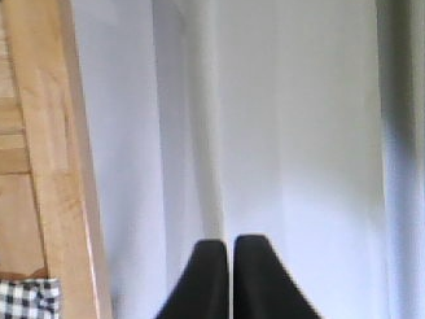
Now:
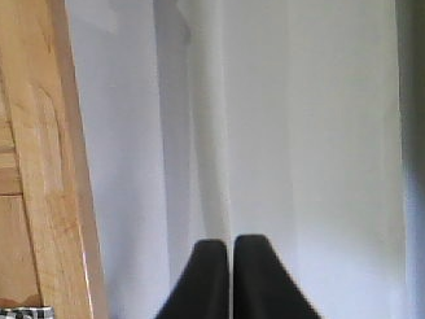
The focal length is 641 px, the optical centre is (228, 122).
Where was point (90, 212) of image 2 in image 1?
[93, 190]
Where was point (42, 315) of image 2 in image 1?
[48, 286]
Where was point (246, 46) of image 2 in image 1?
[238, 36]
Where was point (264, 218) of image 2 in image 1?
[255, 197]
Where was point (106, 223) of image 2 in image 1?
[108, 203]
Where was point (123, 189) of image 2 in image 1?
[123, 171]
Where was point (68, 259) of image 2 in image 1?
[72, 234]
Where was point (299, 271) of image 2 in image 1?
[288, 247]
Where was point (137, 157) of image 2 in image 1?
[137, 141]
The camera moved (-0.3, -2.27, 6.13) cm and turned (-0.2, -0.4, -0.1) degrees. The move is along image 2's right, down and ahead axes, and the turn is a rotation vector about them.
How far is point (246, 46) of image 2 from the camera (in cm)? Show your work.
In image 1: (238, 36)
Lens distortion: small
Corrected for the turn = (238, 36) rotated by (0.2, 0.4, 0.1) degrees = (243, 34)
Disparity in y = 34 − 46 = -12 px
Pixels from centre = 34 − 122 = -88 px
Depth = (focal length × move down − pixels from centre × move ahead) ÷ disparity = (641 × (-2.27) − (-88) × 6.13) ÷ (-12) = (-1455.07 − (-539.44)) ÷ (-12) = -915.63 ÷ (-12) = 76.3 cm
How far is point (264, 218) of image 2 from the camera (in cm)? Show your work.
In image 1: (255, 197)
Lens distortion: small
Corrected for the turn = (255, 197) rotated by (0.2, 0.4, 0.1) degrees = (259, 195)
Disparity in y = 195 − 218 = -23 px
Pixels from centre = 195 − 122 = 73 px
Depth = (focal length × move down − pixels from centre × move ahead) ÷ disparity = (641 × (-2.27) − 73 × 6.13) ÷ (-23) = (-1455.07 − 447.49) ÷ (-23) = -1902.56 ÷ (-23) = 82.7 cm
